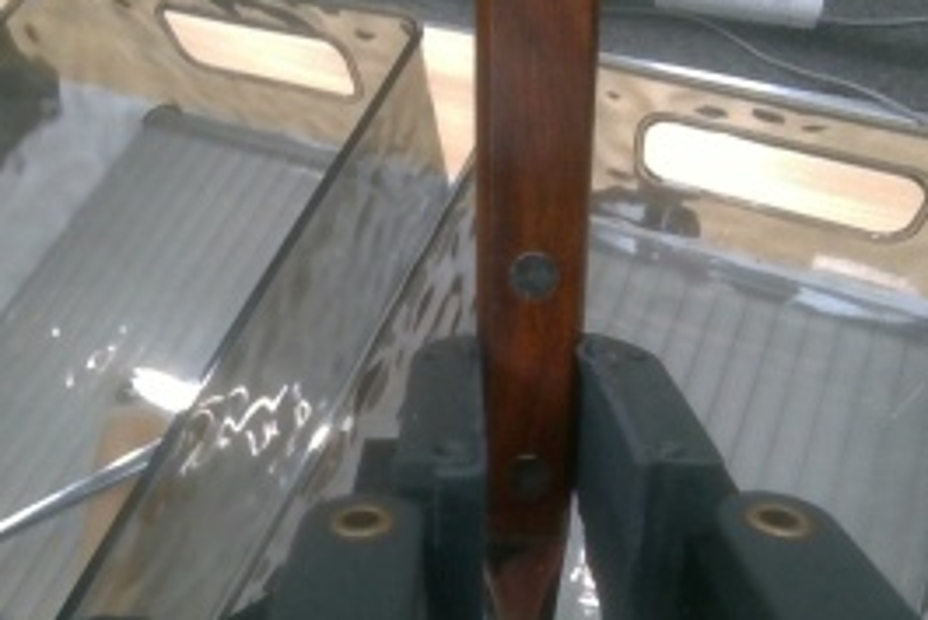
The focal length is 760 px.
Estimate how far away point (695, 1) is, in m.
1.272
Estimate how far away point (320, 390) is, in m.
0.246
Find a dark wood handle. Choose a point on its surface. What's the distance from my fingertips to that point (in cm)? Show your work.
Where the fingertips would meet: pixel (521, 391), depth ≈ 11.2 cm
Dark wood handle: pixel (534, 190), depth ≈ 8.4 cm
Ahead = object depth - fingertip depth = 8.4 - 11.2 = -2.8 cm
Right of the fingertips ≈ -0.1 cm
Down from the fingertips ≈ -2.4 cm
Total distance = √(ahead² + right² + down²) = √((-2.8)² + (-0.1)² + (-2.4)²) = 3.7 cm
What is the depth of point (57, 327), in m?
0.295
